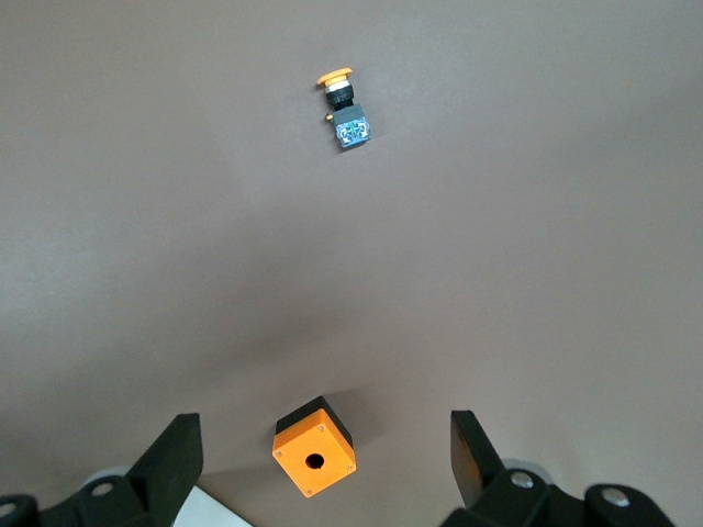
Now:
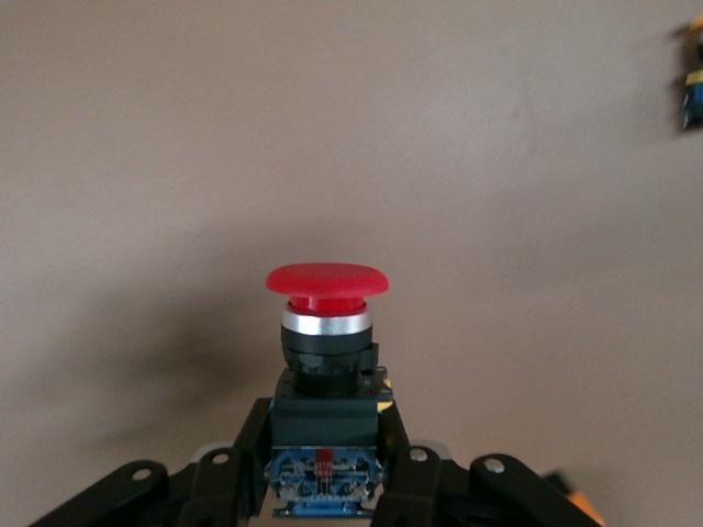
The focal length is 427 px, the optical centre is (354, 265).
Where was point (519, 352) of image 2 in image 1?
[268, 318]
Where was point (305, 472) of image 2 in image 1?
moved
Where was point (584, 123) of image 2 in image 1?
[271, 154]
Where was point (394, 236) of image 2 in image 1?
[158, 252]
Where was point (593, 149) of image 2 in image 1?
[282, 171]
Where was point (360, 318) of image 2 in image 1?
moved
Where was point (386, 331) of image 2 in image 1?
[169, 317]
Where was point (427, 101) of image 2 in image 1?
[156, 156]
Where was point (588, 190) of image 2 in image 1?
[285, 199]
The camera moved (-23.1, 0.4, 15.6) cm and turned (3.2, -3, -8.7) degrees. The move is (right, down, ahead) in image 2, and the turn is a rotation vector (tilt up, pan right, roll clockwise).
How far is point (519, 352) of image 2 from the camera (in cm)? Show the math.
Match in image 1: (268, 318)
Lens distortion: small
Without the rotation = (268, 318) rotated by (-3.2, 3, 8.7) degrees = (282, 330)
Shift in x = 282 − 519 = -237 px
Pixels from centre = 282 − 354 = -72 px
Depth = (focal length × move right − pixels from centre × move ahead) / shift = (427 × (-23.1) − (-72) × 15.6) / (-237) = (-9863.7 − (-1123.2)) / (-237) = -8740.5 / (-237) = 36.9 cm
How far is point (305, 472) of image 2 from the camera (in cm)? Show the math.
Match in image 1: it moved, so can't triangulate
Depth ≈ 12.7 cm
